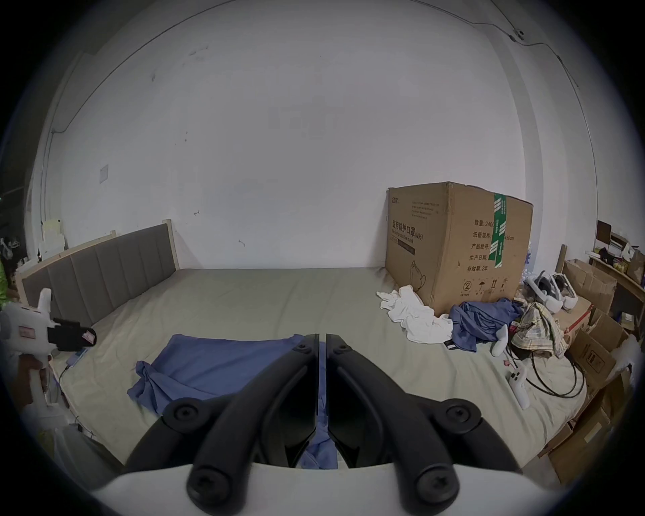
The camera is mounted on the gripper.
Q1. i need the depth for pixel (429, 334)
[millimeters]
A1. 512 millimeters

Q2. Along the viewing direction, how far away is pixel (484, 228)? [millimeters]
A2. 506 millimeters

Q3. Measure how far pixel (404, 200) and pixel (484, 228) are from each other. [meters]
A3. 0.422 meters

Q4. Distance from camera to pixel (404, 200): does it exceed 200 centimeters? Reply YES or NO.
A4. NO

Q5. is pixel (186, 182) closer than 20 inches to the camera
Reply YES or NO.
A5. NO

